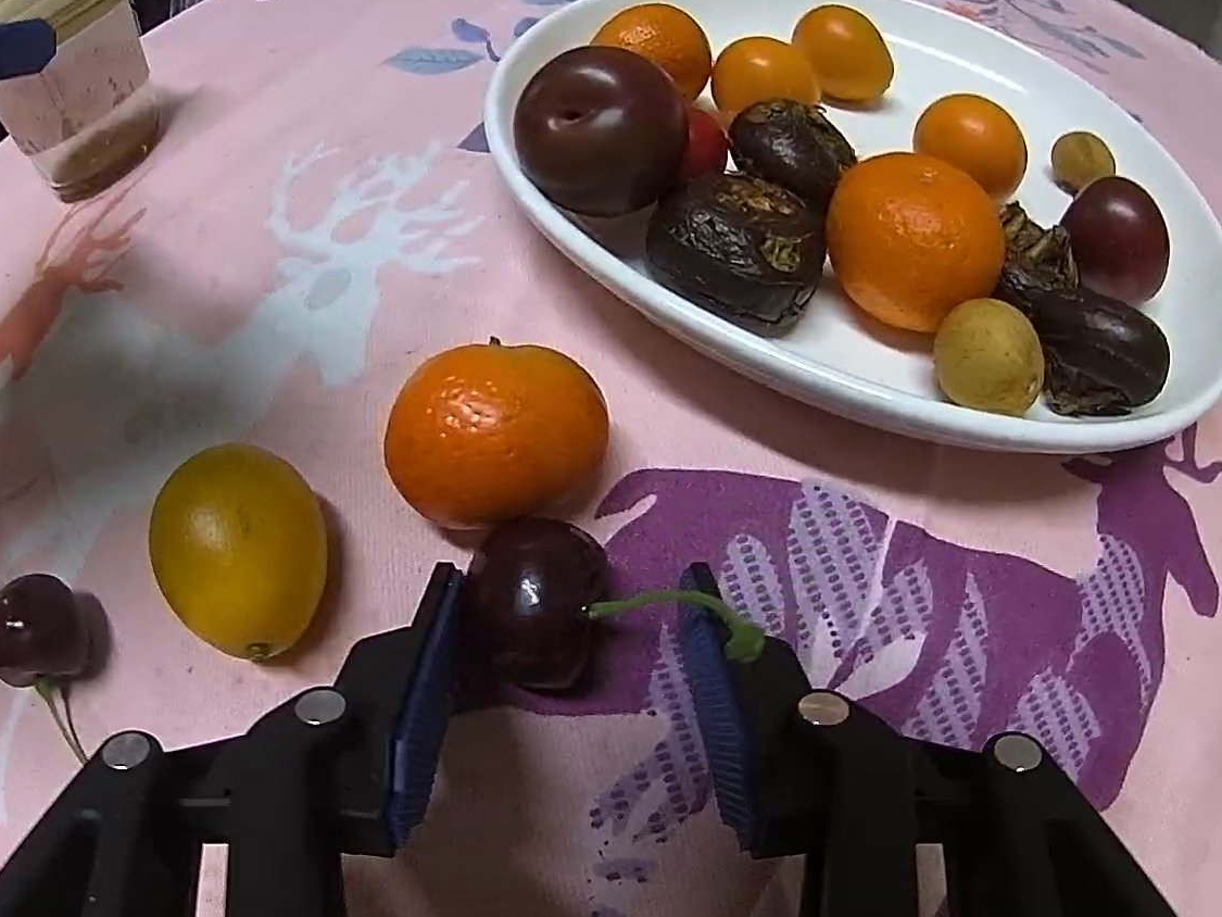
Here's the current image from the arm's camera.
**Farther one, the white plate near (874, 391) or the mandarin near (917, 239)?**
the mandarin

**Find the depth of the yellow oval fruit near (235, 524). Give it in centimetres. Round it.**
about 11 cm

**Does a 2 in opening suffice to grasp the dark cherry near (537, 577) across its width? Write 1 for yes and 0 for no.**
1

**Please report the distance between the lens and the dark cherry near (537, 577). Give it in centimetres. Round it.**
about 11 cm

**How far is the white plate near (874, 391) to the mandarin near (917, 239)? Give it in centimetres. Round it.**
about 5 cm

